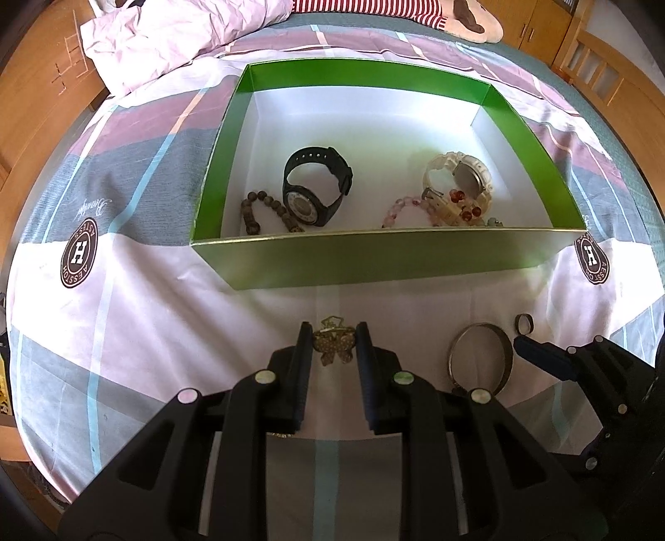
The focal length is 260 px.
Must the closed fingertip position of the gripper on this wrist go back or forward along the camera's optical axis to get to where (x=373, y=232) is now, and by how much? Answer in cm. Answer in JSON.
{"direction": "back", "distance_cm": 1.8}

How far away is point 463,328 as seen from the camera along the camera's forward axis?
167 mm

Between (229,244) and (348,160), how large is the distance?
0.156 m

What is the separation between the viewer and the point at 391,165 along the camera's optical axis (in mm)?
225

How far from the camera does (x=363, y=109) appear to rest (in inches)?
9.78

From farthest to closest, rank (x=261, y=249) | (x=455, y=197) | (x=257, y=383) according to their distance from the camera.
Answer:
(x=455, y=197)
(x=261, y=249)
(x=257, y=383)

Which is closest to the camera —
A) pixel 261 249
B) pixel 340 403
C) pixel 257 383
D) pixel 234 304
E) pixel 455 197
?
pixel 257 383

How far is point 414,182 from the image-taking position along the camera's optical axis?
21.8 cm

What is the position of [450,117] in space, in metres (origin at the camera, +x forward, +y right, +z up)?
(0.253, 0.146, 0.182)

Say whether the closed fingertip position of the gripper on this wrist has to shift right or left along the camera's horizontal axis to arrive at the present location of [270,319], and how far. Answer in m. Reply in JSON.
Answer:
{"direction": "left", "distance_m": 0.041}

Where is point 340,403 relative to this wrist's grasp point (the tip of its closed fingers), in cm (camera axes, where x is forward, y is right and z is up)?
(1.5, 0.5, -5.3)

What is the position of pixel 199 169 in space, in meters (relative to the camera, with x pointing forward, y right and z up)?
(0.217, -0.132, 0.095)

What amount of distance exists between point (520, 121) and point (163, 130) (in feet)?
1.381

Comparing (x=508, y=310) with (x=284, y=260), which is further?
(x=508, y=310)

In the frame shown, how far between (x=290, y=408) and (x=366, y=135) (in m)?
0.252

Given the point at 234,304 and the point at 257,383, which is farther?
the point at 234,304

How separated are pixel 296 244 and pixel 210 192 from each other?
64 mm

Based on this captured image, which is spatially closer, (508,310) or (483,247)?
(483,247)

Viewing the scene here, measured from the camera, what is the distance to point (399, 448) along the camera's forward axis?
0.436 ft

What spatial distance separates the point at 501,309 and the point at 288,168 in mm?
209

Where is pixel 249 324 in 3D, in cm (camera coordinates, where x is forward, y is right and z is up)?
(16.3, -5.6, -4.0)

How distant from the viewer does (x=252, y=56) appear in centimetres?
33.6

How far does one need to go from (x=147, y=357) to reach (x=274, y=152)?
21.1 cm

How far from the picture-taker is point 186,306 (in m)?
0.164

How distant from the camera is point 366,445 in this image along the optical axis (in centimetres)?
13.4

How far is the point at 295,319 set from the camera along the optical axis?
0.166m

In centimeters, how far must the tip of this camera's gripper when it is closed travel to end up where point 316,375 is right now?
4.3
